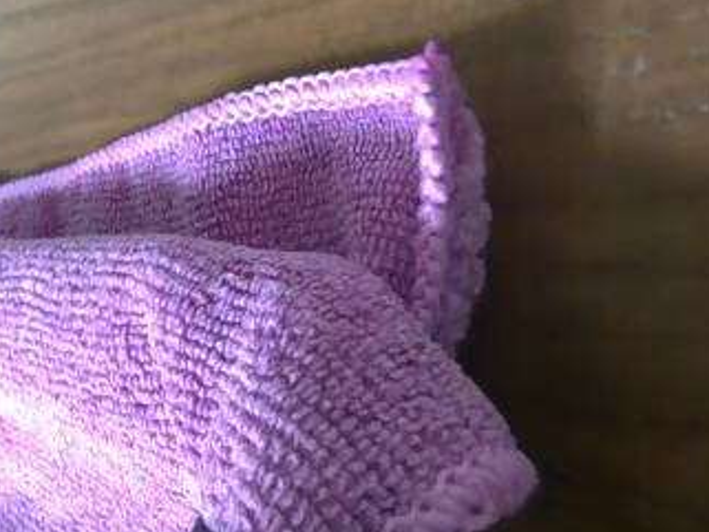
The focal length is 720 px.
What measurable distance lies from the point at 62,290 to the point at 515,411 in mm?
77

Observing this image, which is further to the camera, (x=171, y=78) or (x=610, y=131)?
(x=171, y=78)

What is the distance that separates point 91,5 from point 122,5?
12mm

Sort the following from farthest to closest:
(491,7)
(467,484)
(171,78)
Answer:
(171,78) → (491,7) → (467,484)

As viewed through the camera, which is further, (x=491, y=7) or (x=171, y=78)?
(x=171, y=78)

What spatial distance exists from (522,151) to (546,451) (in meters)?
0.036

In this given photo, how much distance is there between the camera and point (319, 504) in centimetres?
6.9

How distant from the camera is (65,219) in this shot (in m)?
0.149

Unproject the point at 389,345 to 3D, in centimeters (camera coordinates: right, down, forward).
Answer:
(0.4, 0.9, 8.1)

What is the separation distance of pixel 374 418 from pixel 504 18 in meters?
0.051

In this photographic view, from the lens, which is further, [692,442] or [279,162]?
[279,162]

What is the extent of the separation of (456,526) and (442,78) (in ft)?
0.174

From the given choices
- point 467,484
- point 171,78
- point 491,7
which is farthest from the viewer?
point 171,78

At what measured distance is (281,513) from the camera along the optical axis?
0.228ft

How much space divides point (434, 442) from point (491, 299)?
25 millimetres

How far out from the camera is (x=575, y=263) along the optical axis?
0.086m

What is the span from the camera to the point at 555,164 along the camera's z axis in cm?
8.7

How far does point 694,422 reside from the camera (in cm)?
7.9

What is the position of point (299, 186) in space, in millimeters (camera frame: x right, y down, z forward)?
(-9, -12, 108)

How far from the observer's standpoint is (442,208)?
0.090m

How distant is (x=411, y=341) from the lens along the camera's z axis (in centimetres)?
8.1

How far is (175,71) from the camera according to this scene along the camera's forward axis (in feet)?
0.427

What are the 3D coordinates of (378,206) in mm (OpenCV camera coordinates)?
(3, -8, 98)
